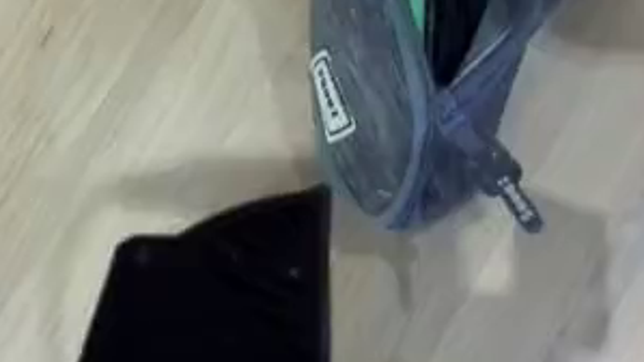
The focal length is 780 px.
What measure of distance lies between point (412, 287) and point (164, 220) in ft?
0.398

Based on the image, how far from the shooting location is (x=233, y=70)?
380mm

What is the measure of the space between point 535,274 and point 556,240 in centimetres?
2.0

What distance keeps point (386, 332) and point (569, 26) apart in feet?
0.576

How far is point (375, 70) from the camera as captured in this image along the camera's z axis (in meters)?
0.292

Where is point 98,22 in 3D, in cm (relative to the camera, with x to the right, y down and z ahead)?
(-10.9, -7.7, 38.0)

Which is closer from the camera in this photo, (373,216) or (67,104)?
(373,216)

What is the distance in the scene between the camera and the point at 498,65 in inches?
12.01

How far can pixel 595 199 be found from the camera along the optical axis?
0.379m

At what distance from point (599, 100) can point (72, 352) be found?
0.916ft

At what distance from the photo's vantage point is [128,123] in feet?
1.234

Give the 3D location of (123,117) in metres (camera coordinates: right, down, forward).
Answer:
(-0.095, -0.031, 0.377)

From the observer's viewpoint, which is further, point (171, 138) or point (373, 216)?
point (171, 138)

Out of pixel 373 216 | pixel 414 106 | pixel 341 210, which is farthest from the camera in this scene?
pixel 341 210

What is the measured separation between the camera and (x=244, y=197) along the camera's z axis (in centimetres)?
37.5

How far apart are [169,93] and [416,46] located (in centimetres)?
15.5

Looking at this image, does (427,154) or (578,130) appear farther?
(578,130)

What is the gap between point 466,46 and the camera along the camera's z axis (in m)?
0.352

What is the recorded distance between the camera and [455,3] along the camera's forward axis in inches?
13.87

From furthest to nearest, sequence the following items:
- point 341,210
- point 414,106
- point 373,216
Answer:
point 341,210
point 373,216
point 414,106

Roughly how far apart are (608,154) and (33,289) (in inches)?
11.09

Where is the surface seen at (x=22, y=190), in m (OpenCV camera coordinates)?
(-0.141, 0.004, 0.373)

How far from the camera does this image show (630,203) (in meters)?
0.380
